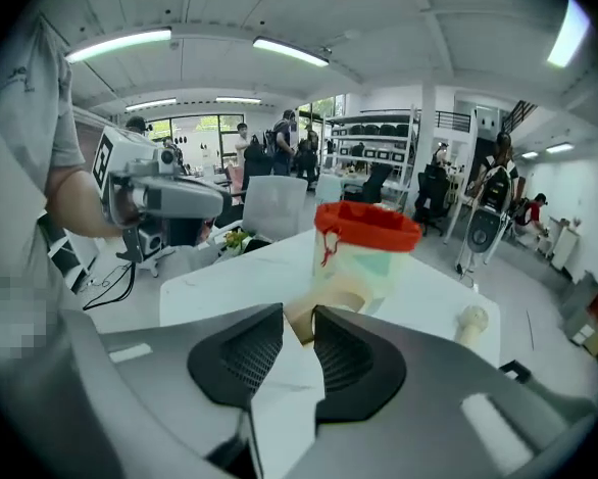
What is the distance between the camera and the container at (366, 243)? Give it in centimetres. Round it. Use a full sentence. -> The distance between the lens and the container at (366, 243) is 19 cm.
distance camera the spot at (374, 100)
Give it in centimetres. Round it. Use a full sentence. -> The distance between the lens and the spot at (374, 100) is 592 cm.
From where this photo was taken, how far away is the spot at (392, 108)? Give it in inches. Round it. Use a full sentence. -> In this image, the depth of the spot at (392, 108) is roughly 220 in.
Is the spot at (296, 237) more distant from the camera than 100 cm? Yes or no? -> no
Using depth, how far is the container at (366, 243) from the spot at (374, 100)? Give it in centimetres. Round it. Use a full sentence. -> In the real scene, the container at (366, 243) and the spot at (374, 100) are separated by 1013 cm, point to point.
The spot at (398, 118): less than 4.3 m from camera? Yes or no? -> yes
